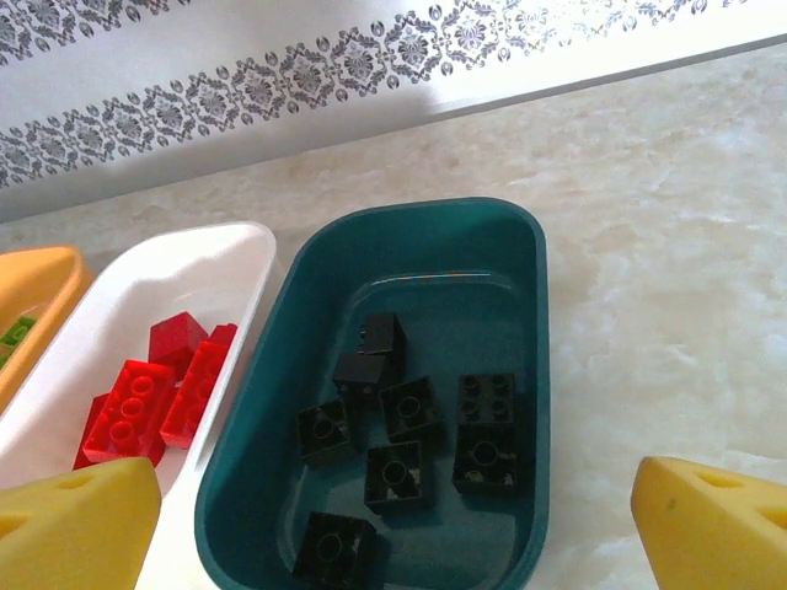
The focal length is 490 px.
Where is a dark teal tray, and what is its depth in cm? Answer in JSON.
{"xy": [458, 264], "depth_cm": 35.3}
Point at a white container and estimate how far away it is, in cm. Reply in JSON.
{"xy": [209, 273], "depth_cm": 41.6}
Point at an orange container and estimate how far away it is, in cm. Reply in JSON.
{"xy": [44, 282], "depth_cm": 45.9}
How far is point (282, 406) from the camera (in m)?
0.296
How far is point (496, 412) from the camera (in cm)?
26.0
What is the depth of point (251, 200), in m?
0.525
